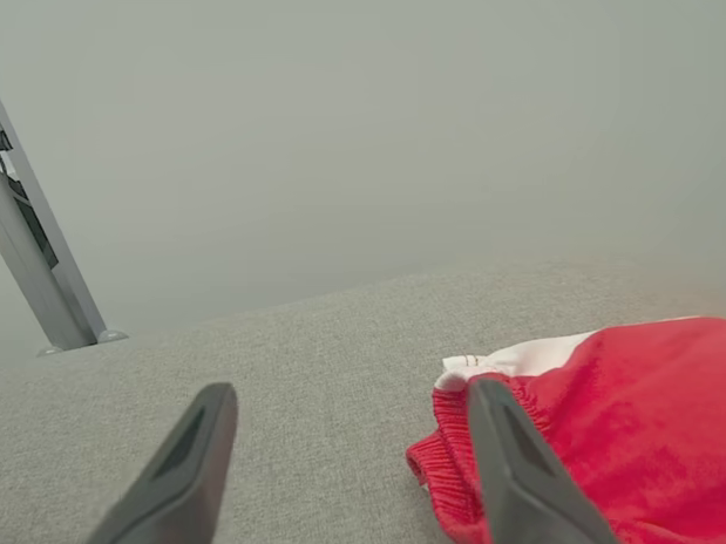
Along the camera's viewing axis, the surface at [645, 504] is 0.181 m out.
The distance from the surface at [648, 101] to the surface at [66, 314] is 0.653 m.
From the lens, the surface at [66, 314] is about 0.609 m away.
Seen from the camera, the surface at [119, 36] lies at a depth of 0.504 m.
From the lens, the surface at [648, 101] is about 0.616 m away.
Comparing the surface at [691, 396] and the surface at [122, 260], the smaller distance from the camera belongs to the surface at [691, 396].
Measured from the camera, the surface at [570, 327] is 0.326 m away.
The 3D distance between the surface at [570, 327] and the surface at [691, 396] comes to 0.121 m.
